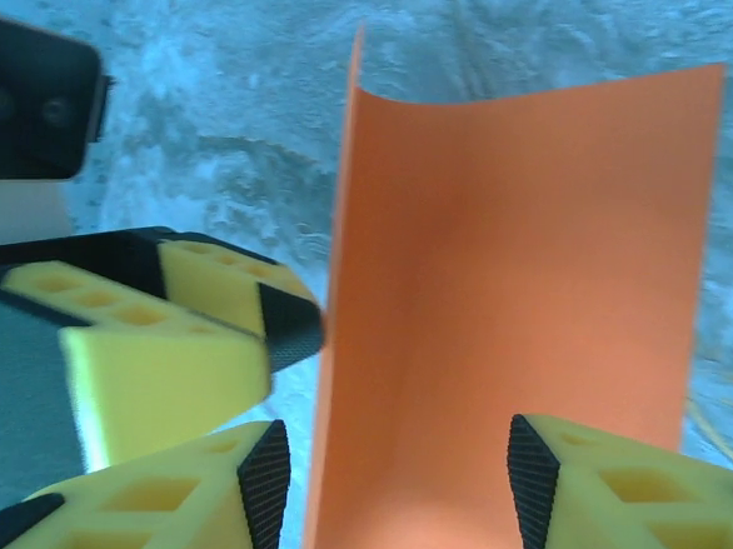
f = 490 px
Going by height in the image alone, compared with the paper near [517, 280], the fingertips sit lower.
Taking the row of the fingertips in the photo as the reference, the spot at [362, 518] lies below it.
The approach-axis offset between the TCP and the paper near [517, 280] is 7.7 cm.
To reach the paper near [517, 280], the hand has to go right.
